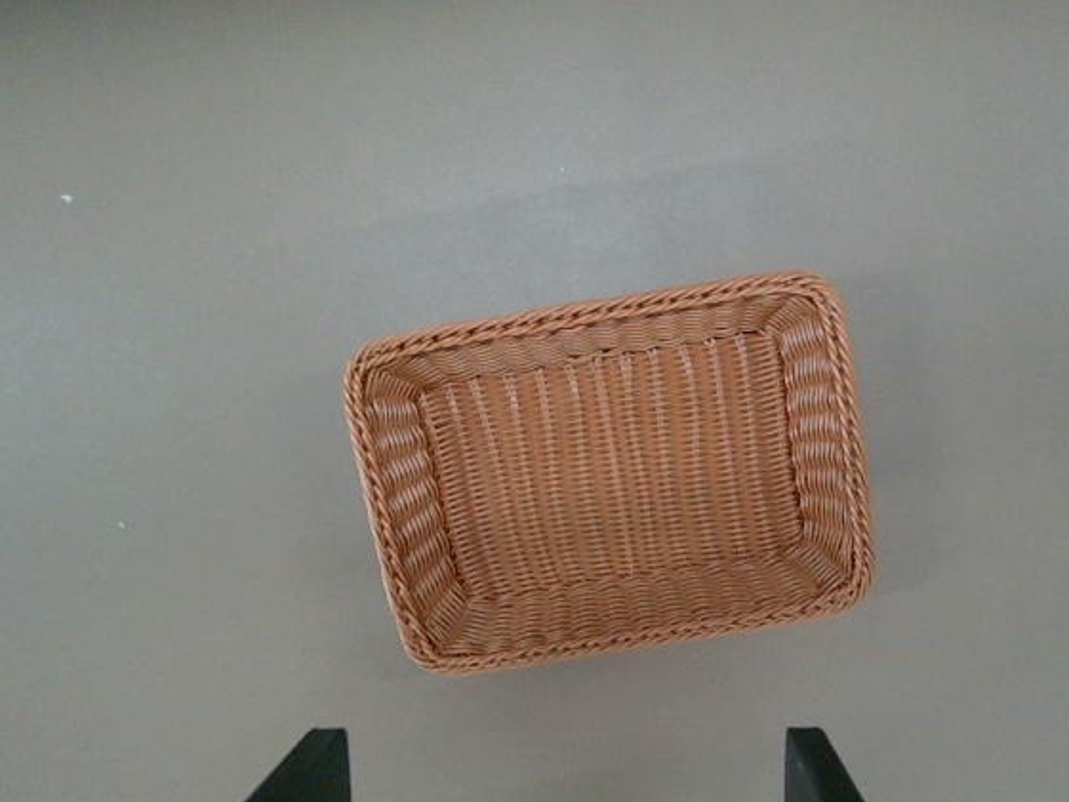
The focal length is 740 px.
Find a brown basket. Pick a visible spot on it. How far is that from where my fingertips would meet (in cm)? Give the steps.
Where the fingertips would meet: pixel (569, 744), depth ≈ 16.4 cm
Brown basket: pixel (624, 471), depth ≈ 56.4 cm
Ahead = object depth - fingertip depth = 56.4 - 16.4 = 40.0 cm
Right of the fingertips ≈ 1.7 cm
Down from the fingertips ≈ -5.8 cm
Distance = √(ahead² + right² + down²) = √(40.0² + 1.7² + (-5.8)²) = 40.5 cm
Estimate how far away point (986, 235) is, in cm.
54.4
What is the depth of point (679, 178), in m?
0.53
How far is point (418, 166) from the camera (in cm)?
53.0
